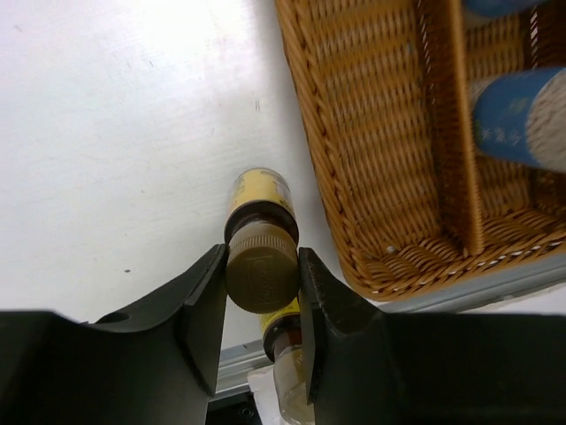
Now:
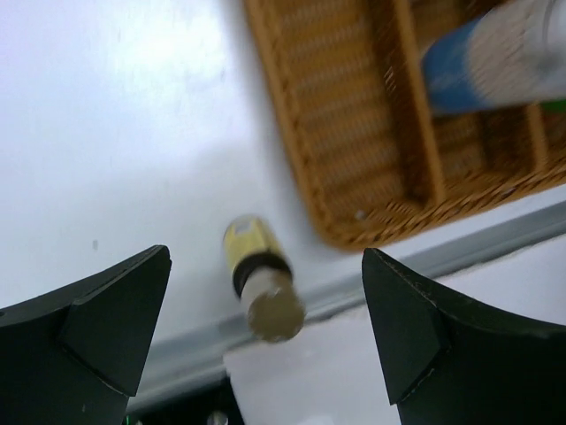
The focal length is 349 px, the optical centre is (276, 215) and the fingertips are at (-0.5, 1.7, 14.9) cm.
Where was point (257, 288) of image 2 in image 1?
[289, 381]
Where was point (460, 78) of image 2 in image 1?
[517, 139]
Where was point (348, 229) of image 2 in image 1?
[378, 275]
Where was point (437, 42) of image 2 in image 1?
[494, 85]
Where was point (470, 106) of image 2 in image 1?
[525, 162]
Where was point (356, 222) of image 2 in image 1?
[388, 261]
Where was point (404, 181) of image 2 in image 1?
[439, 219]
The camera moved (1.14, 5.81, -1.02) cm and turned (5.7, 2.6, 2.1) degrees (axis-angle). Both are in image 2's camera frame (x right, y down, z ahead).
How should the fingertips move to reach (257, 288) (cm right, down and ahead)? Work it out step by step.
Match in image 1: (289, 381)
Lens distortion: small
Without the rotation = (289, 381) rotated by (-5.7, -2.6, -2.1) degrees = (280, 425)
Disparity in y = 425 - 288 = 137 px
Pixels from centre = 425 - 215 = 210 px
Depth = (focal length * move down - pixels from centre * move ahead) / disparity = (349 * 5.81 - 210 * (-1.02)) / 137 = (2027.69 - (-214.2)) / 137 = 2241.89 / 137 = 16.4 cm
Right of the camera = (x - centre x) * depth / focal length = (257 - 276) * 16.4 / 349 = -0.9 cm
Down from the camera = (y - centre y) * depth / focal length = (288 - 215) * 16.4 / 349 = 3.4 cm
From the fingertips = (right, down, depth) - fingertips = (-0.9, 3.4, 16.4) - (-0.5, 1.7, 14.9) = (-0.4, 1.7, 1.5) cm
Between the fingers? no
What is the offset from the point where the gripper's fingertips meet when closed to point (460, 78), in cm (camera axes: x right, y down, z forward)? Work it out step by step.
Match in image 1: (517, 139)
Lens distortion: small
Without the rotation = (517, 139) rotated by (-5.7, -2.6, -2.1) degrees = (488, 168)
Disparity in y = 168 - 78 = 90 px
Pixels from centre = 168 - 215 = -47 px
Depth = (focal length * move down - pixels from centre * move ahead) / disparity = (349 * 5.81 - (-47) * (-1.02)) / 90 = (2027.69 - 47.94) / 90 = 1979.75 / 90 = 22.0 cm
Right of the camera ~ 11.8 cm
Down from the camera ~ -8.8 cm
From the fingertips = (right, down, depth) - fingertips = (11.8, -8.8, 22.0) - (-0.5, 1.7, 14.9) = (12.3, -10.5, 7.1) cm
Between the fingers? no
